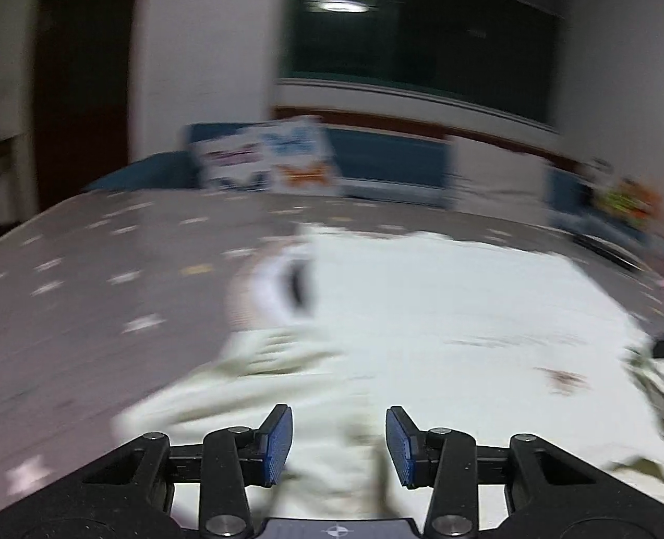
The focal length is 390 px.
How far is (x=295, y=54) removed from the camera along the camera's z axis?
2492 mm

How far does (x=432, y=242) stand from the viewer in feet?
1.69

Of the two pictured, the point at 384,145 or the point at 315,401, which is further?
the point at 384,145

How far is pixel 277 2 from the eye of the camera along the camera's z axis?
1.76 meters

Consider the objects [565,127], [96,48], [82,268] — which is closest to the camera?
[82,268]

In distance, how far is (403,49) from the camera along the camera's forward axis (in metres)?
2.48

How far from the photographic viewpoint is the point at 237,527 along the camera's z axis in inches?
2.17

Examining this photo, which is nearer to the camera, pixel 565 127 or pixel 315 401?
pixel 315 401

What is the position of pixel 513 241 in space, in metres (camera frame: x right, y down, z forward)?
(0.301, -0.053, 0.596)

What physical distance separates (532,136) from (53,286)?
3.12 metres

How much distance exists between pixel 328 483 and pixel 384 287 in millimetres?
246

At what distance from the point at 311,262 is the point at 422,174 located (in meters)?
1.74

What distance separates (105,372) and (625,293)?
2.140 feet

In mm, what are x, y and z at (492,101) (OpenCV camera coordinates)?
(1215, -1335, 2618)

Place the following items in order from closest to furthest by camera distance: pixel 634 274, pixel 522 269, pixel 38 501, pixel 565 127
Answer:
pixel 38 501
pixel 522 269
pixel 634 274
pixel 565 127

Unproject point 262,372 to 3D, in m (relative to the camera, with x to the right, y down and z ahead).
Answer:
(-0.043, 0.063, 0.229)

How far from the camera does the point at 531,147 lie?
2.51 metres

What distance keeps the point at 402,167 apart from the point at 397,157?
0.06 metres

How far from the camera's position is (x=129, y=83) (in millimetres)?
1863

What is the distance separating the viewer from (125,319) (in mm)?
290

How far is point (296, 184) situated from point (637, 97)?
2.10 metres

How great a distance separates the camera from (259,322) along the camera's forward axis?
1.012 ft

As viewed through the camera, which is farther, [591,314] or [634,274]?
[634,274]
